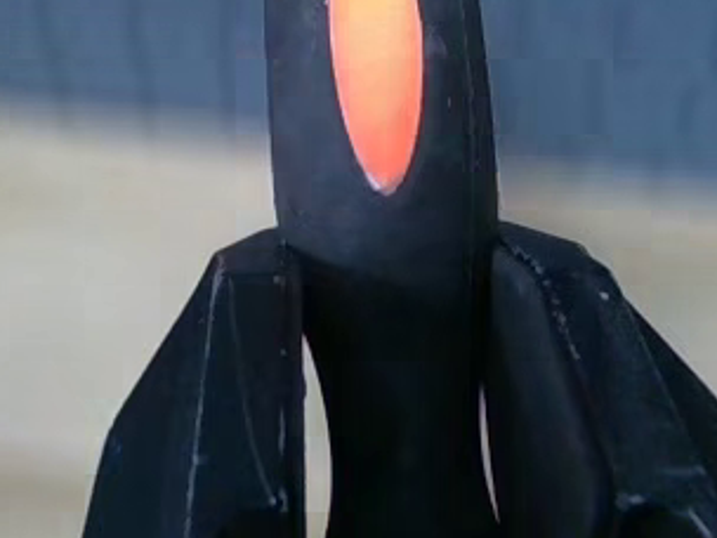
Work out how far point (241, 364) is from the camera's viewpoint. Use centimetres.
approx. 7.6 centimetres
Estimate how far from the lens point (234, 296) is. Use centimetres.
approx. 8.3 centimetres
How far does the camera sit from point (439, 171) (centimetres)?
approx. 9.0 centimetres
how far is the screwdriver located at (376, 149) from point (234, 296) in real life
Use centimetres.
approx. 2.0 centimetres
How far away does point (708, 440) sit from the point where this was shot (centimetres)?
approx. 7.2 centimetres
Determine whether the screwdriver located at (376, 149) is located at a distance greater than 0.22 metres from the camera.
no
